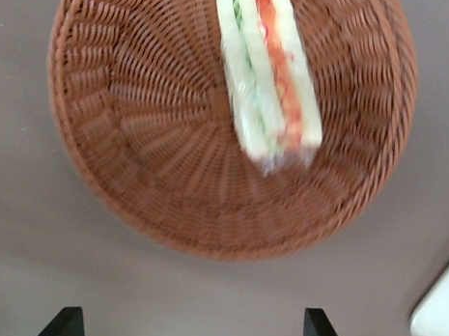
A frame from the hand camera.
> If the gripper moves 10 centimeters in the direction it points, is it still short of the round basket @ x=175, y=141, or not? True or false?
true
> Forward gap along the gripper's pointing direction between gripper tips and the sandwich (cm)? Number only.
9.6
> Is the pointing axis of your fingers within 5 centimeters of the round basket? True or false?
false
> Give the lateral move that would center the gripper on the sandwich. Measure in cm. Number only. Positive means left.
-4.0
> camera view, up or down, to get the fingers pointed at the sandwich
up
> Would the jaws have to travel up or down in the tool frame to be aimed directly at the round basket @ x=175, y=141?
up
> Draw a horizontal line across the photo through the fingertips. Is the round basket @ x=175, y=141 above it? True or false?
true
